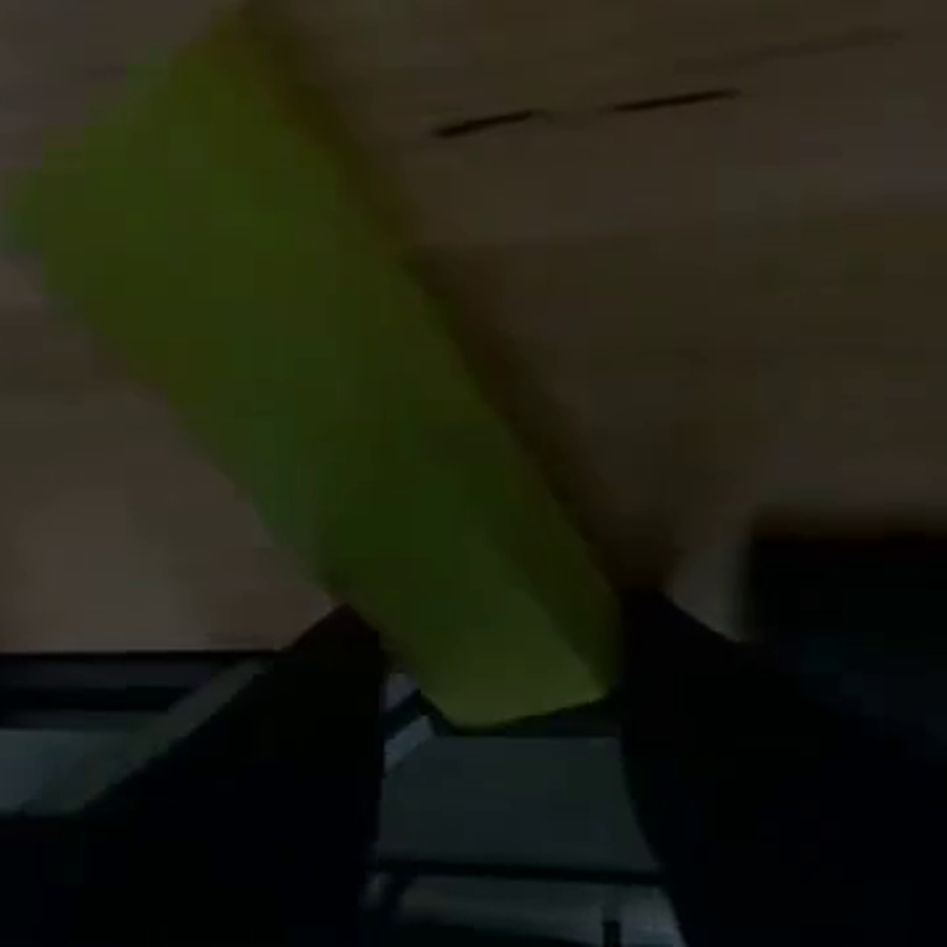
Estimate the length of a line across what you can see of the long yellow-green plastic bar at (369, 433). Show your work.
True span ≈ 6.9 cm
Endpoints: (117, 101), (577, 707)
Span in pixels = √((577 − 117)² + (707 − 101)²) = 761 px
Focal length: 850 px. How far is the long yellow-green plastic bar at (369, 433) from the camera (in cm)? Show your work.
Depth = focal length × true span / span in pixels = 850 × 6.9 / 761 = 7.7 cm
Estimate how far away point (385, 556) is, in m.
0.08
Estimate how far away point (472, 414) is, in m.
0.07
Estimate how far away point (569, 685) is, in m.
0.09
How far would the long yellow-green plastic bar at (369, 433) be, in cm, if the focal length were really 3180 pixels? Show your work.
Depth = focal length × true span / span in pixels = 3180 × 6.9 / 761 = 28.8 cm
